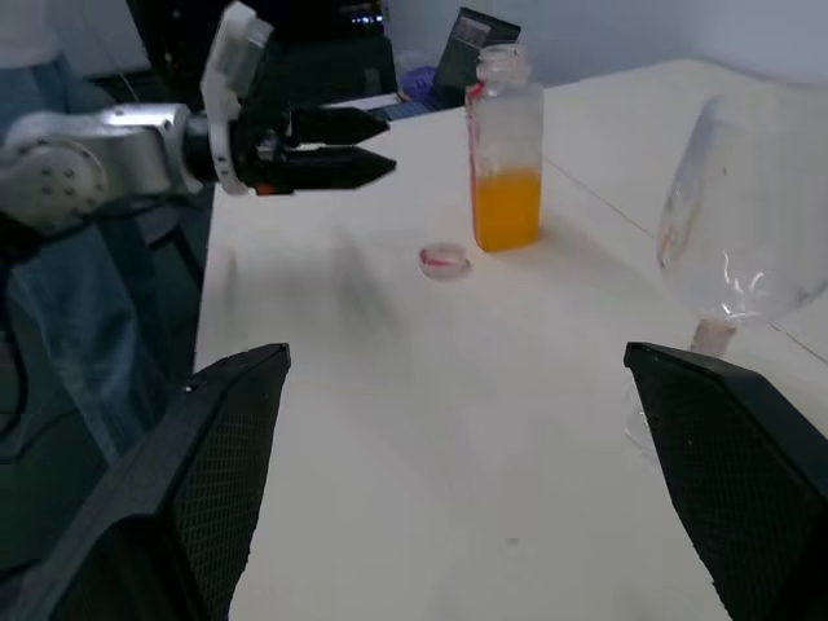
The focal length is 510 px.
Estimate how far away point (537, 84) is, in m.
0.364
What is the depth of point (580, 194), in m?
0.483
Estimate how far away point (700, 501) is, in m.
0.079
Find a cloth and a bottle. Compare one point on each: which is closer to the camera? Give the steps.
Cloth: pixel (87, 291), depth ≈ 77.3 cm
Bottle: pixel (505, 106), depth ≈ 36.1 cm
Compare the depths: 36.1 < 77.3
Closer: bottle
